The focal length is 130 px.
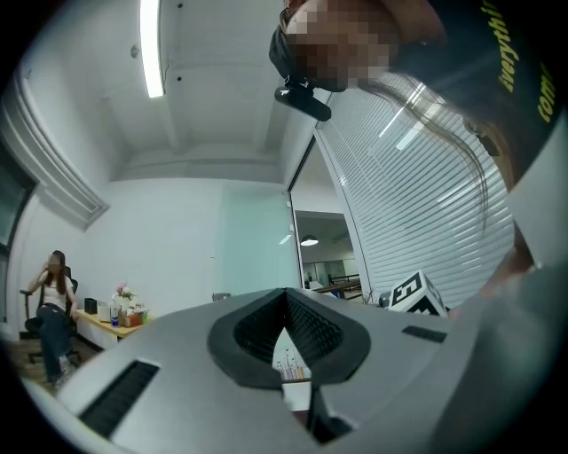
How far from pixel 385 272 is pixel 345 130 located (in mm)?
901

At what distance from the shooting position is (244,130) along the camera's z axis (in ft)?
6.591

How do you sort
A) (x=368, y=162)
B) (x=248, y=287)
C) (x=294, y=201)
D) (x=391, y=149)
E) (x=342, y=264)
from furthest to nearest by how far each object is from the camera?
1. (x=342, y=264)
2. (x=294, y=201)
3. (x=248, y=287)
4. (x=368, y=162)
5. (x=391, y=149)

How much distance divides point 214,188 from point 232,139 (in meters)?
1.186

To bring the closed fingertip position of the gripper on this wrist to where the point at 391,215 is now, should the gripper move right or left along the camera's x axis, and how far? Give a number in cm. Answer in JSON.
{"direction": "right", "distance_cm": 45.1}

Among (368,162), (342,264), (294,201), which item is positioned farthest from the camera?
(342,264)

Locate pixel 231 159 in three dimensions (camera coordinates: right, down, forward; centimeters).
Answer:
(-94.3, -116.6, 209.4)

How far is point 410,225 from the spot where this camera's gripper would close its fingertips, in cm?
56.5

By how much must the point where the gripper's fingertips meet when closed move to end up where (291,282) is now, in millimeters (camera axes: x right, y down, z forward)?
(62, 601, 1372)

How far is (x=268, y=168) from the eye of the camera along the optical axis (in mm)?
2206

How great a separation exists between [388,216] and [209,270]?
1.626 meters

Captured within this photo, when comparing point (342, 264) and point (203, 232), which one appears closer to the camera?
point (203, 232)

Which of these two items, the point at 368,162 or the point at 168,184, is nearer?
the point at 368,162

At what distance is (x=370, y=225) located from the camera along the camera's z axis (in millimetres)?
600

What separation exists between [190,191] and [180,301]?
4.518 ft

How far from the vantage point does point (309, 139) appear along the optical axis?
4.164 ft

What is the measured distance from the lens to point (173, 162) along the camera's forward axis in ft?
5.865

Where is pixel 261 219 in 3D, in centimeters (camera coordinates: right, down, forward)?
(-30.4, -8.4, 166.7)

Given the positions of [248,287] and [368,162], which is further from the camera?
[248,287]

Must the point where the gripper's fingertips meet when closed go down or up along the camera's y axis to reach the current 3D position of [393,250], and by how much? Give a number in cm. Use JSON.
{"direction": "down", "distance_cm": 5.0}

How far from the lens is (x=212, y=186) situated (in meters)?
1.665

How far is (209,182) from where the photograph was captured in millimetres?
1680

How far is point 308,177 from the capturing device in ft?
7.632

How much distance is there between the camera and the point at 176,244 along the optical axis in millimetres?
1323

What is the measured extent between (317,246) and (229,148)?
3.659m

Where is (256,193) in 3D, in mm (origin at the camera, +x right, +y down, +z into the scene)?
(-391, -445, 1785)

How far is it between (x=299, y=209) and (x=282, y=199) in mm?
336
